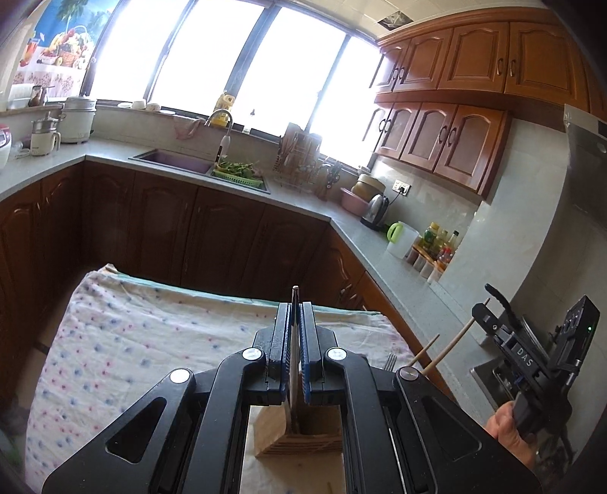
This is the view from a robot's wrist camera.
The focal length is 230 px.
[request] How far would I have to move to get from point (x=330, y=280) to point (x=178, y=148) in a straight line (cm)? Answer in JSON.
[reply] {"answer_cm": 130.0}
[request] Quick one: point (x=178, y=148) or point (x=257, y=201), which is farther out from the camera? Answer in JSON.
[reply] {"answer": "point (x=178, y=148)"}
[request] I'd like the distance from the camera to point (x=332, y=399). Use cm. Answer in JSON.
[reply] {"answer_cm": 6.5}
[request] depth of point (x=330, y=280)
Use cm. Answer in JSON.
[reply] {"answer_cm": 111.3}
[request] Distance of point (x=177, y=130) from the lens (cm)? Answer in JSON.
[reply] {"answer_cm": 129.7}
[request] I need the actual distance from point (x=282, y=86) to point (x=177, y=130), not the on-screen one. Use cm. Answer in JSON.
[reply] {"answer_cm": 84.2}
[request] point (x=277, y=413) or point (x=282, y=86) nearer to camera
Answer in JSON.
[reply] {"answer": "point (x=277, y=413)"}
[request] What is the true 3D distance from point (x=332, y=399) to point (x=277, y=413) (cm)? Answer in JSON.
[reply] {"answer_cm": 18.8}
